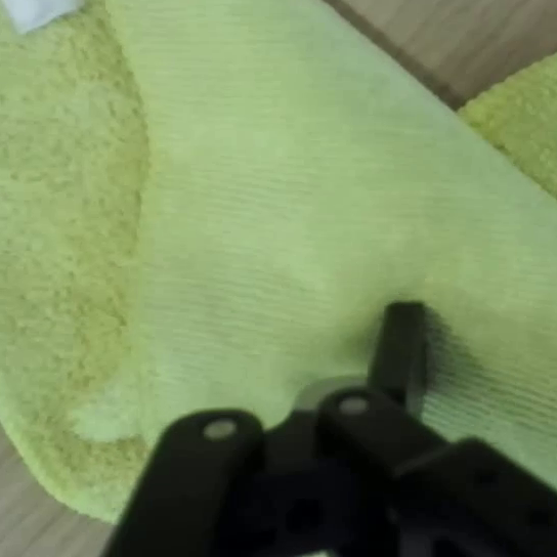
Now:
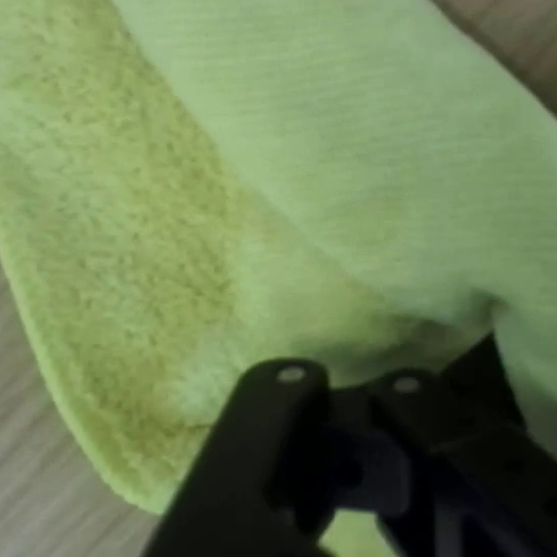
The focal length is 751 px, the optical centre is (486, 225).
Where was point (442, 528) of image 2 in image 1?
on the gripper
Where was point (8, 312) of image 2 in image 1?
out of view
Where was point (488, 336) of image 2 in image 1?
moved
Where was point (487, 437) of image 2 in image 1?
on the gripper
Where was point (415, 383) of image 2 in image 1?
on the gripper
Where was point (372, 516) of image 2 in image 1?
on the gripper
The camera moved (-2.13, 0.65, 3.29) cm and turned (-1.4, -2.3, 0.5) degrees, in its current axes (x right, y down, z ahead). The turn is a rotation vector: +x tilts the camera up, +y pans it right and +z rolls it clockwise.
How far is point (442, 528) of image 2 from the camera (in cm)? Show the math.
Same point in image 1: it moves with the camera, so can't triangulate
Estimated depth ≈ 10.7 cm
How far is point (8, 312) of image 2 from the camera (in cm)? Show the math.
Same point in image 1: out of view, so can't triangulate
Estimated depth ≈ 16.4 cm
